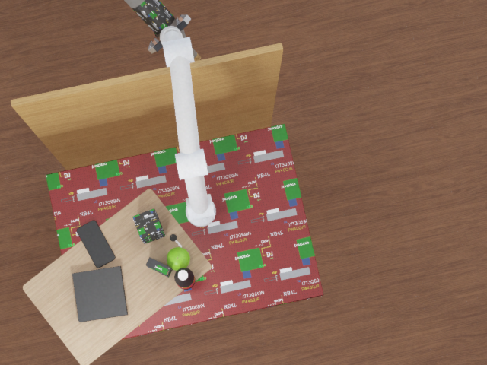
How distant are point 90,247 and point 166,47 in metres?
0.803

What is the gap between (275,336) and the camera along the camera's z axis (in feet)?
15.574

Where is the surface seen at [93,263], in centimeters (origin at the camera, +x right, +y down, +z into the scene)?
(-47.4, 25.7, 389.5)

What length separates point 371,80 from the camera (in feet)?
16.067

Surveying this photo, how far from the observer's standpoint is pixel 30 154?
4841 mm

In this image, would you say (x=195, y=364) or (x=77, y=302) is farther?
(x=195, y=364)

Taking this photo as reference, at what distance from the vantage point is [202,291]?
3893 millimetres

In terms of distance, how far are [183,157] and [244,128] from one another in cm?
136.7

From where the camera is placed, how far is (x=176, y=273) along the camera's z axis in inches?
147.72

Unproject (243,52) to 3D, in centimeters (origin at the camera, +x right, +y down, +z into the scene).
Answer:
(-0.1, -38.0, 359.4)

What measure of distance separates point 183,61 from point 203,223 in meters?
0.665

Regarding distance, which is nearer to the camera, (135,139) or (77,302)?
(77,302)

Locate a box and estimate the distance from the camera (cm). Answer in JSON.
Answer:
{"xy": [148, 226], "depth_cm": 374.0}

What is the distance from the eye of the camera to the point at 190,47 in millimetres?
3419

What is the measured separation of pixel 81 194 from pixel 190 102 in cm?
70.9

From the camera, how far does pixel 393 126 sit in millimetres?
4871

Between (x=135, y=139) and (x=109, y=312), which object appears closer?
(x=109, y=312)

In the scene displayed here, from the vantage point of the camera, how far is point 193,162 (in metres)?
3.332
